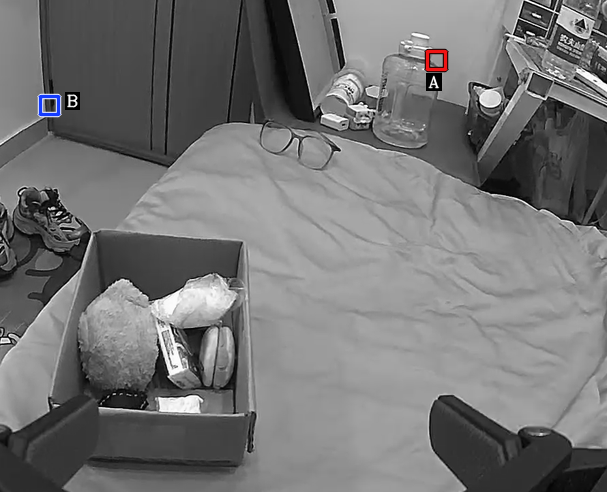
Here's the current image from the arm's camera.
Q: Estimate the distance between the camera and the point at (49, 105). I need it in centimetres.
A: 166.1
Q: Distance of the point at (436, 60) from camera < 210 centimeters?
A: Yep.
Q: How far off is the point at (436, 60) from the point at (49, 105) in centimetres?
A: 134.6
